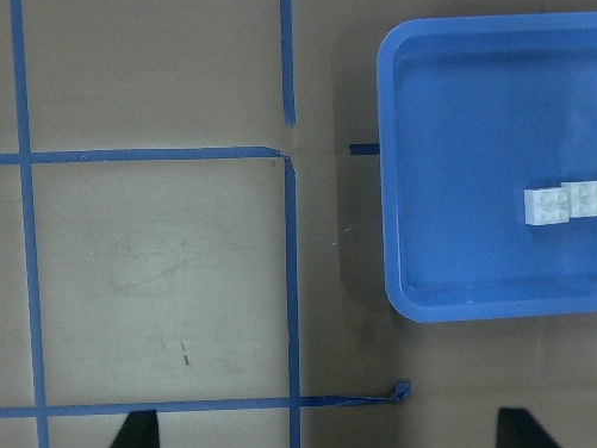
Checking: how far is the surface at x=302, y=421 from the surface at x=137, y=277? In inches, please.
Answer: 8.2 inches
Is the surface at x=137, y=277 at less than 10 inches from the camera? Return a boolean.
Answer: false
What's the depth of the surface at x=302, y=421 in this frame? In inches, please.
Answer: 21.1 inches
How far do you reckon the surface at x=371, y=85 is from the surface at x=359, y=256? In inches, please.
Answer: 6.3 inches
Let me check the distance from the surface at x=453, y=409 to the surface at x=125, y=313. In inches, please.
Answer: 12.9 inches
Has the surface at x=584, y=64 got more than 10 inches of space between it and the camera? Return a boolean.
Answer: true
